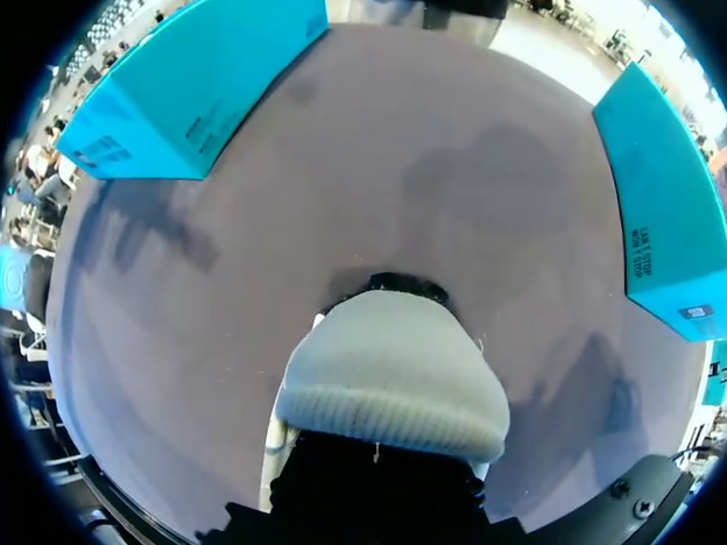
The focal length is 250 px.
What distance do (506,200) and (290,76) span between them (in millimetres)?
252

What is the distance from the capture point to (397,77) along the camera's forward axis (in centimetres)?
18.8

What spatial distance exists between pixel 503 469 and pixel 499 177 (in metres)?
0.23

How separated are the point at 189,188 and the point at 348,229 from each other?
0.16 meters

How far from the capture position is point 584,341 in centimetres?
13.0

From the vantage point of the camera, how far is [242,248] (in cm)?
15.8

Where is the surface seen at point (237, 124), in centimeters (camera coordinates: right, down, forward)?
(-12.2, -14.0, 17.9)

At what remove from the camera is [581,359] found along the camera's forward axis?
0.13 m

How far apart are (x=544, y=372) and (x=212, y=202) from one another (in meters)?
0.29

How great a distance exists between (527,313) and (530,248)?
48 millimetres

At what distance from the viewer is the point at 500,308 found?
141 millimetres

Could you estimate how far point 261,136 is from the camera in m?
0.18

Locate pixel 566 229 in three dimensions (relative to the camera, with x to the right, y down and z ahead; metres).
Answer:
(0.166, -0.036, 0.149)

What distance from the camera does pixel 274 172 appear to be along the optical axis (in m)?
0.17

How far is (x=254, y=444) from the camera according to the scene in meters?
0.13

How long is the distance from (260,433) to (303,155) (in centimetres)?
20.6

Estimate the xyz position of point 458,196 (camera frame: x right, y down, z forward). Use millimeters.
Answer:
(66, -54, 157)

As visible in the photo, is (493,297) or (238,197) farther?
(238,197)

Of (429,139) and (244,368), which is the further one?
(429,139)

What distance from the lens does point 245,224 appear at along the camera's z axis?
0.16 meters

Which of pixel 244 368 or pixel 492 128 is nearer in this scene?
pixel 244 368
